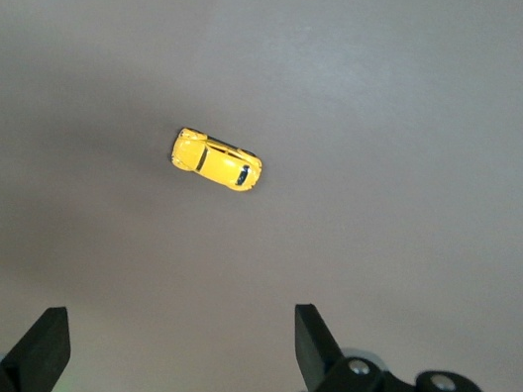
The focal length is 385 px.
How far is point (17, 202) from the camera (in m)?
0.501
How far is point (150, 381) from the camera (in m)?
0.552
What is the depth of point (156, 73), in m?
0.453
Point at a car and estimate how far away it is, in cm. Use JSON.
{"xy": [216, 159], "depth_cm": 42.3}
